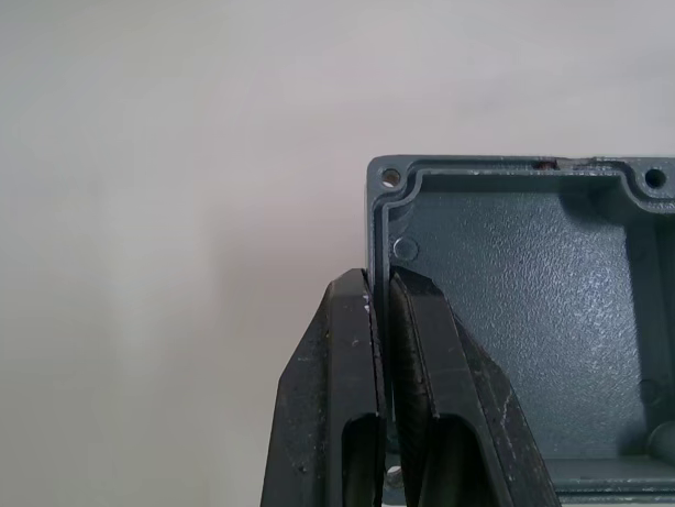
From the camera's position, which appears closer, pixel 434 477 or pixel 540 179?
pixel 434 477

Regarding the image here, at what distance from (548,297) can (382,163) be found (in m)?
0.052

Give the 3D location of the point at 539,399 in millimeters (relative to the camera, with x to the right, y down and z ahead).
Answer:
(47, 34, 100)

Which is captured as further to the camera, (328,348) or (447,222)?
(447,222)

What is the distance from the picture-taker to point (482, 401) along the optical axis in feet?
0.196

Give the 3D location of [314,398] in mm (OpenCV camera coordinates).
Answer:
(-3, 20, 61)

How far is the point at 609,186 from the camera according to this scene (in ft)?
0.330

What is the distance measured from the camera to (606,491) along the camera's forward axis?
0.087 m

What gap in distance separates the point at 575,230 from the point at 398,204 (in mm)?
48

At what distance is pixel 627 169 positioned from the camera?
3.79 inches

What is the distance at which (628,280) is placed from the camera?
0.344 feet

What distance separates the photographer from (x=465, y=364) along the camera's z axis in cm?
6.4

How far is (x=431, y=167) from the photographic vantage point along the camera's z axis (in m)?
0.096

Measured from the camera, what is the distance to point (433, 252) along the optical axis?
0.104 m

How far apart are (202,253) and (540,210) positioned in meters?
0.124

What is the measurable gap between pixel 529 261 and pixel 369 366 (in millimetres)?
61

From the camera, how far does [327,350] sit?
0.068 meters

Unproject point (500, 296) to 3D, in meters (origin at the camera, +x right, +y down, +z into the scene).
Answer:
(0.039, 0.010, 0.103)

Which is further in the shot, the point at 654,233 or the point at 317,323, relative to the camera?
the point at 654,233

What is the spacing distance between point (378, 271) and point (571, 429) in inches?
2.32
